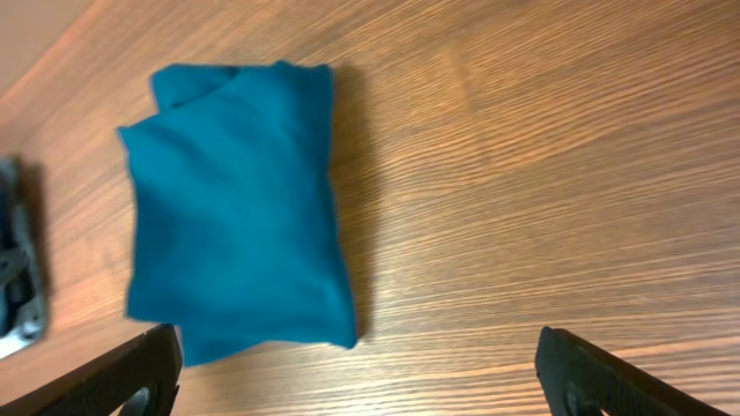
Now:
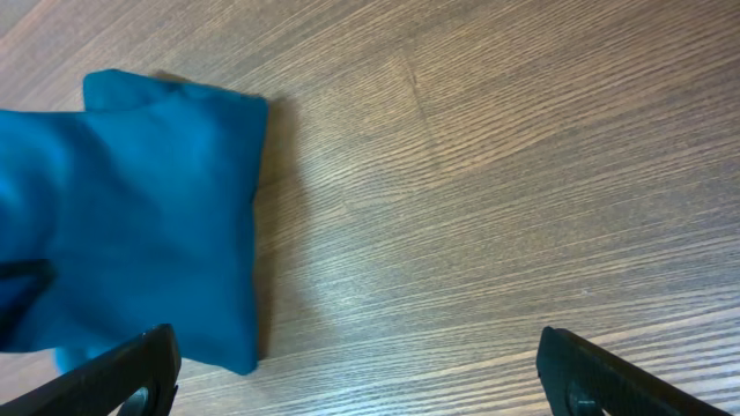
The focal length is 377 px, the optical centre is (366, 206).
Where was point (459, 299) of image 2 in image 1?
[504, 298]
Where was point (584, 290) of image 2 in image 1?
[641, 296]
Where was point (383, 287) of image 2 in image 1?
[425, 281]
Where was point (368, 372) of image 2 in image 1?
[404, 366]
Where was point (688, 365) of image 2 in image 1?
out of view
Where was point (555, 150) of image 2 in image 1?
[616, 148]
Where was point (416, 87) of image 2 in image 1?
[468, 79]
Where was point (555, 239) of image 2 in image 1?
[612, 241]
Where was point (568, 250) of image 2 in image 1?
[625, 253]
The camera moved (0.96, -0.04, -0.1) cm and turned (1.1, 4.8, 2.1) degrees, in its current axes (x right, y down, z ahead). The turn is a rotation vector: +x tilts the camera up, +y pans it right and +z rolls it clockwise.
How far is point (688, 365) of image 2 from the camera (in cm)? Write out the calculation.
In image 1: out of view, so can't triangulate
Estimated depth ≈ 20.2 cm
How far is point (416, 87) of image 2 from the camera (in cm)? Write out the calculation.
In image 1: (468, 79)
Lens distortion: small
Corrected for the turn = (468, 79) rotated by (-1.1, -4.8, -2.1) degrees = (430, 86)
Disparity in x = 430 − 416 = 14 px
Pixels from centre = 430 − 366 = 64 px
Depth = (focal length × move right − pixels from centre × move ahead) / disparity = (377 × 0.96 − 64 × (-0.1)) / 14 = (361.92 − (-6.4)) / 14 = 368.32 / 14 = 26.3 cm
